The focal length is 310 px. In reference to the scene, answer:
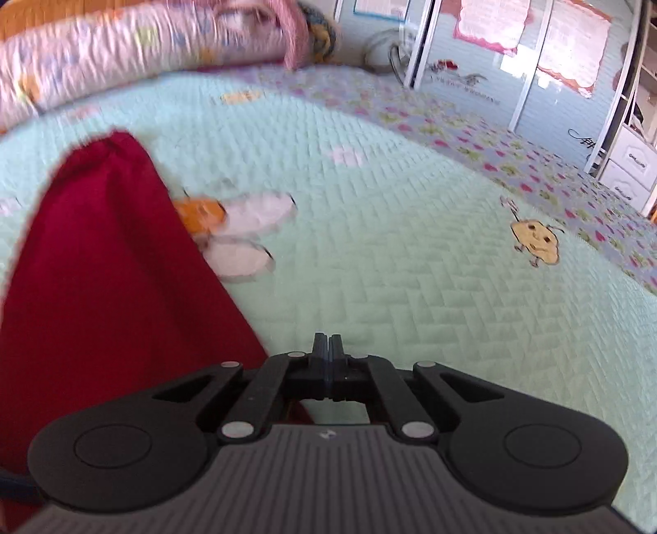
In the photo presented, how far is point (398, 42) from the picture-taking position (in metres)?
1.561

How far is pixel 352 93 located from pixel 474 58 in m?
1.315

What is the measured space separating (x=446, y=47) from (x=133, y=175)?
1938 mm

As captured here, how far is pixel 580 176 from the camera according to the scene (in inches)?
25.72

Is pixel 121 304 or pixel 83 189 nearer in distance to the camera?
pixel 121 304

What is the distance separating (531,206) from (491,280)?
0.755 feet

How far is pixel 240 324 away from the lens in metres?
0.161

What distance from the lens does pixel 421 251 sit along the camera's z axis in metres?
0.235

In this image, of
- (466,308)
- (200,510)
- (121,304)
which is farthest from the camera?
(466,308)

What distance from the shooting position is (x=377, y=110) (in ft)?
1.908

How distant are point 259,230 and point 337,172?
13.2 cm

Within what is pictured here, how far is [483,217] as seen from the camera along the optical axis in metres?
0.301

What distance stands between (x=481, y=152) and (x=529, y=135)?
1.397m

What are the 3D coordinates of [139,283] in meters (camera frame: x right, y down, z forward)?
(-0.121, 0.009, 0.166)

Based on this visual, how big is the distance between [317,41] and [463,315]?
3.886 feet

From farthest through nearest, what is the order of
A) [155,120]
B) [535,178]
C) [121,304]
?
1. [535,178]
2. [155,120]
3. [121,304]

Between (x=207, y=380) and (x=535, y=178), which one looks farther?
(x=535, y=178)

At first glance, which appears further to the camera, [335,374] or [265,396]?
[335,374]

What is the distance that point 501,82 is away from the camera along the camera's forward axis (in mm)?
1340

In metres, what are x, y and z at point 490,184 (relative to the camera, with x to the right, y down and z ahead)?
(0.223, -0.117, 0.374)

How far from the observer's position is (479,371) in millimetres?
160

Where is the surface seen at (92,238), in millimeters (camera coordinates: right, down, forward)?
(-186, -23, 185)

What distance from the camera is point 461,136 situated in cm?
55.8
